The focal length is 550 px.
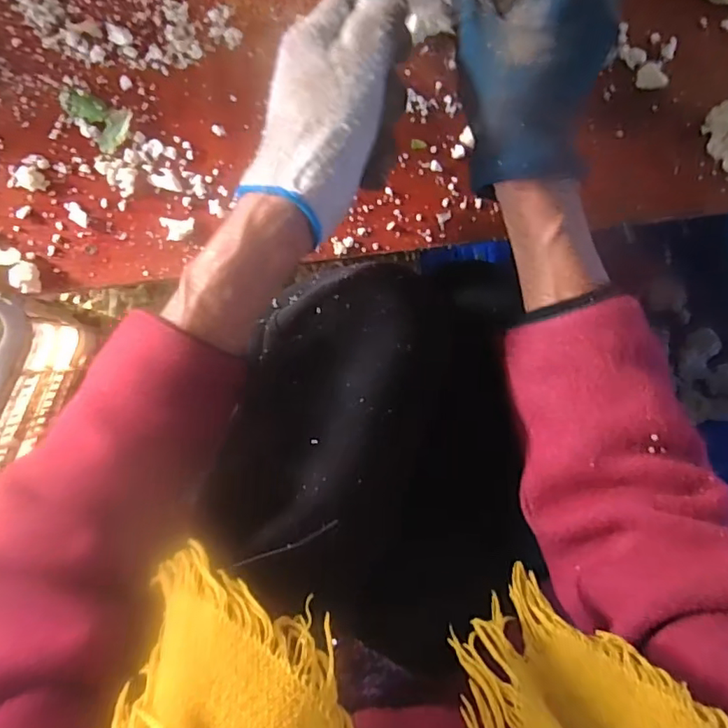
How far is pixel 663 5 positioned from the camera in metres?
0.424

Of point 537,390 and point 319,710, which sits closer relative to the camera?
point 319,710

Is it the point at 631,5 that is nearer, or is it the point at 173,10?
the point at 173,10

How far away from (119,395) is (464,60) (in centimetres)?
25.1

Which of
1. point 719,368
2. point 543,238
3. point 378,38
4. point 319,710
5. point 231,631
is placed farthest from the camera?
point 719,368

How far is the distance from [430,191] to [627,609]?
27.9cm

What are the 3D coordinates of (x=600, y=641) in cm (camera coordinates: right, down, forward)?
(10.3, 12.1, 25.2)

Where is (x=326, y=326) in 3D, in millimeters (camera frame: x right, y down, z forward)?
(-23, -24, 330)

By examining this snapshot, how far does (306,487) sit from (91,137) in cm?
26.2

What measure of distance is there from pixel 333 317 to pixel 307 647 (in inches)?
7.57

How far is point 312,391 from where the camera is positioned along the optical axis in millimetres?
318

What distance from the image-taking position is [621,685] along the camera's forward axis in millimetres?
227

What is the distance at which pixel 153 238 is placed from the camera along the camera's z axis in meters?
0.350

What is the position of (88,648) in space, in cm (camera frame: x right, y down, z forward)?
(-11.3, 11.5, 22.2)

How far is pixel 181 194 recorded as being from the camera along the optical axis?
0.352m

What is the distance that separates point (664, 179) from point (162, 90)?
1.232 ft

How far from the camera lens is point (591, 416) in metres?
0.316

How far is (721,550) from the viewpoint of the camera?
278mm

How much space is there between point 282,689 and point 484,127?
10.88 inches

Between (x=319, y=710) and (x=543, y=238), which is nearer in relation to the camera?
(x=319, y=710)

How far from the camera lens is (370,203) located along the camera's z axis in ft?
1.248

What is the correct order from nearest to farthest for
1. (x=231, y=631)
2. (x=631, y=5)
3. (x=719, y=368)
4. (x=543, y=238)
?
(x=231, y=631) → (x=543, y=238) → (x=631, y=5) → (x=719, y=368)

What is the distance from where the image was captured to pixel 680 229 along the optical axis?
80.0cm
